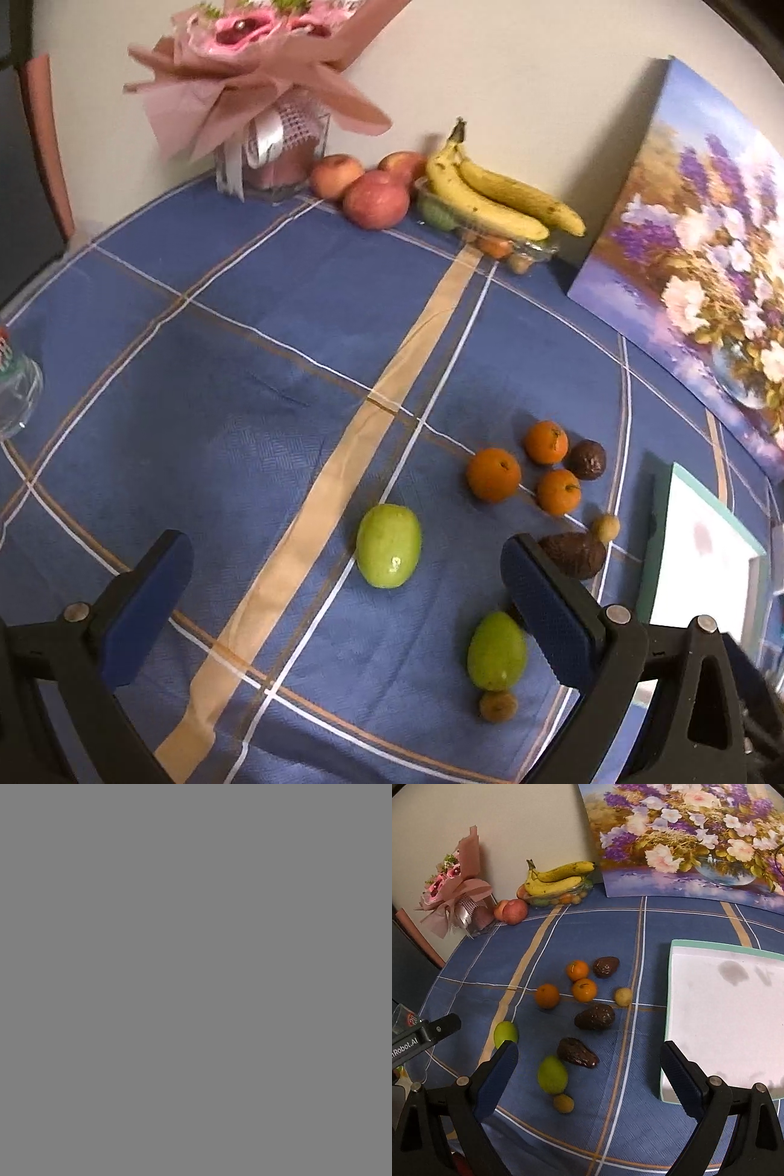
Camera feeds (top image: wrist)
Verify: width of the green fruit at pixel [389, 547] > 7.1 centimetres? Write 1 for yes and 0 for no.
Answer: 0
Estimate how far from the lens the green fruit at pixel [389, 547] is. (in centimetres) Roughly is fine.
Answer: 20 centimetres.
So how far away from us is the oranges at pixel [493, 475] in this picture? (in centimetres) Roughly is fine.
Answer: 24 centimetres.
